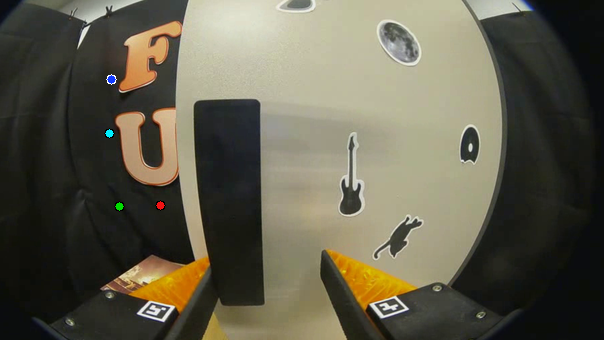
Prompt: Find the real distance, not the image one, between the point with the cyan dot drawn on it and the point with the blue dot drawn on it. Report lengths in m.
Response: 0.243 metres

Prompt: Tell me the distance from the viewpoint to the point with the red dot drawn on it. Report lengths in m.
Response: 0.619 metres

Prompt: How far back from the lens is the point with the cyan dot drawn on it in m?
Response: 0.557 metres

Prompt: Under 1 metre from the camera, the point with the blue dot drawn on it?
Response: Yes

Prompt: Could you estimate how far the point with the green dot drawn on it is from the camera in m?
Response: 0.615 metres

